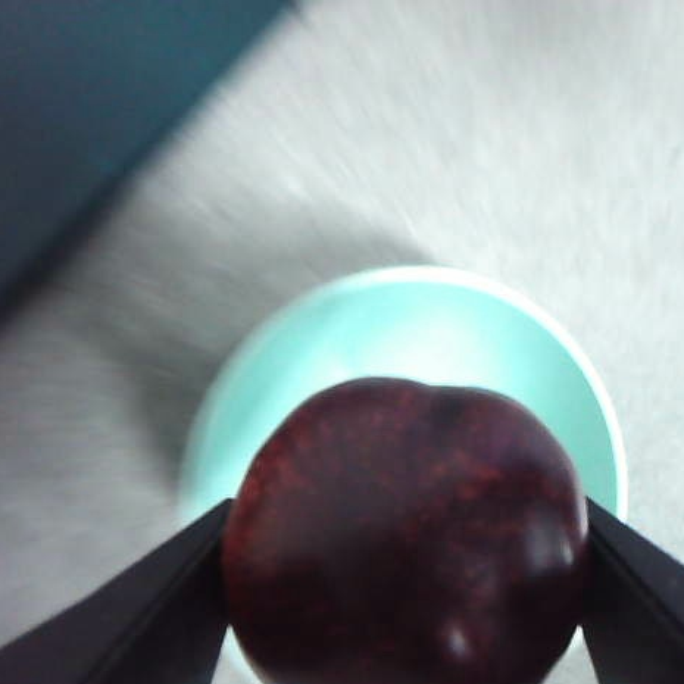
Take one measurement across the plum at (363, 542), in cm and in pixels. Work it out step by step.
True size ≈ 5.4 cm
Edges: (222, 542), (586, 542)
Size in pixels = 586 − 222 = 364 px
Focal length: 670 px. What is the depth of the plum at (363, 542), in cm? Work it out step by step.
Distance from the camera = focal length × true size / size in pixels = 670 × 5.4 / 364 = 9.9 cm
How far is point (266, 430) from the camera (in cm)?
20.9
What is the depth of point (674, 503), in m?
0.257
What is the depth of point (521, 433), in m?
0.103
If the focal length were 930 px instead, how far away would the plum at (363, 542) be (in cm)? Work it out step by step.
Distance from the camera = focal length × true size / size in pixels = 930 × 5.4 / 364 = 13.8 cm
